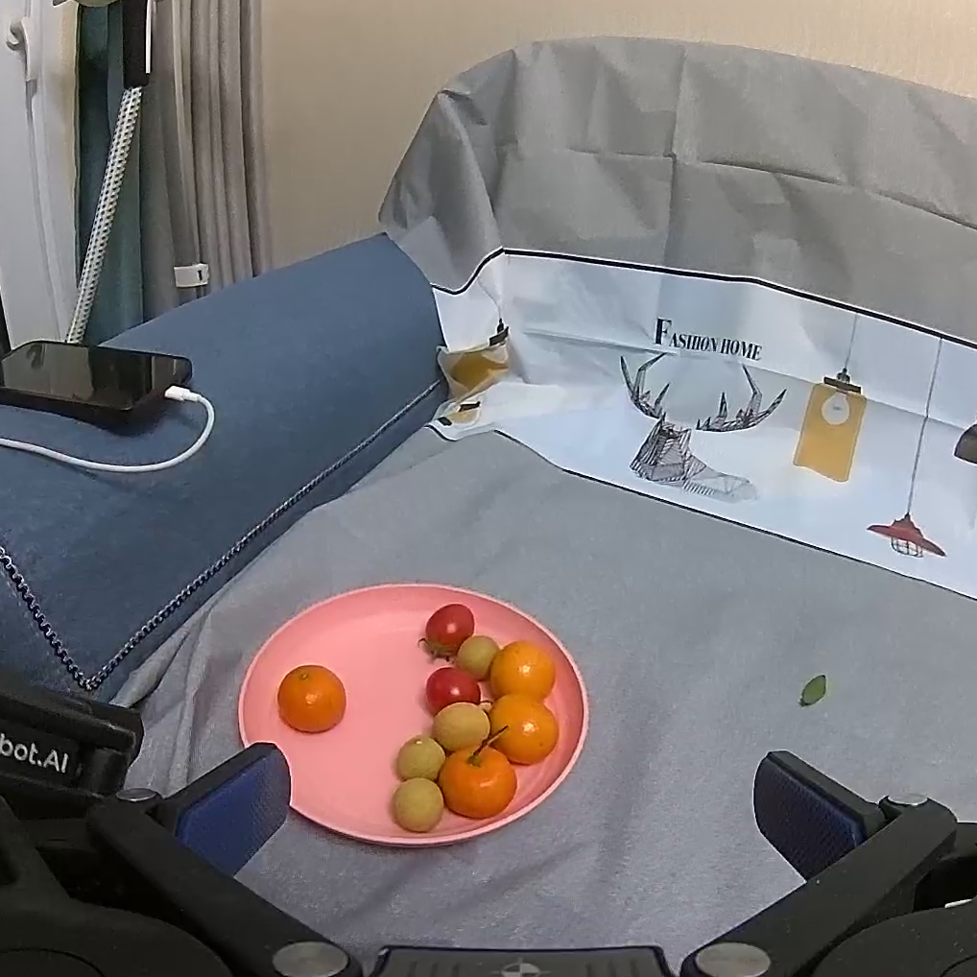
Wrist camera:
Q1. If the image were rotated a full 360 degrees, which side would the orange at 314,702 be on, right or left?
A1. Left

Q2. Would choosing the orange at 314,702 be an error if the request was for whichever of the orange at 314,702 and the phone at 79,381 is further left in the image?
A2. Yes

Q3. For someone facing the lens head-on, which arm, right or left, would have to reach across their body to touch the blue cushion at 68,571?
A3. Left

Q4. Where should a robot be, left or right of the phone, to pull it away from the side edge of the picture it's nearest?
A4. Right

